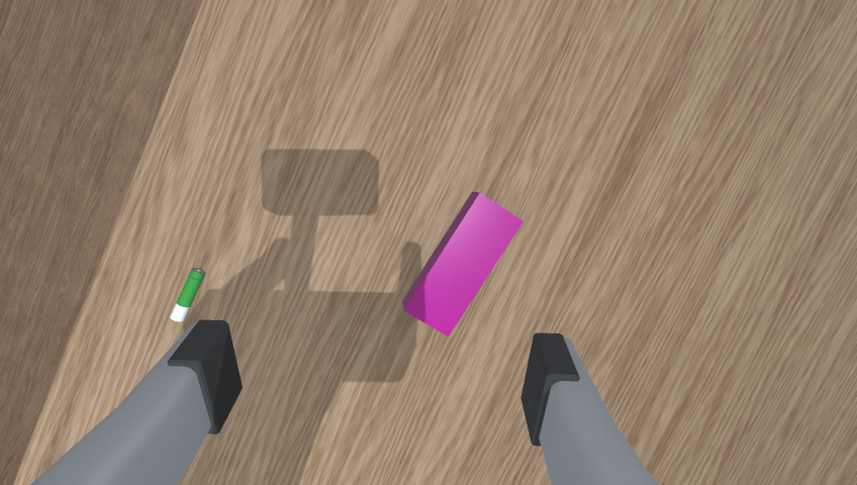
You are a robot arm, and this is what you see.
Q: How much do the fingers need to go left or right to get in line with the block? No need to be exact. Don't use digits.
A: thirty-seven millimetres to the right
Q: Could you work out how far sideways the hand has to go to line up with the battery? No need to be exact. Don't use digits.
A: one hundred eighty-one millimetres to the left
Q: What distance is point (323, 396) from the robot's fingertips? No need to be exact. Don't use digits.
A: two hundred ninety millimetres
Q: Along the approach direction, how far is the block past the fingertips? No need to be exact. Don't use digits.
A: two hundred seven millimetres
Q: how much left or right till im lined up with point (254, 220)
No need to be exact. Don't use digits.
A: one hundred thirty-one millimetres to the left
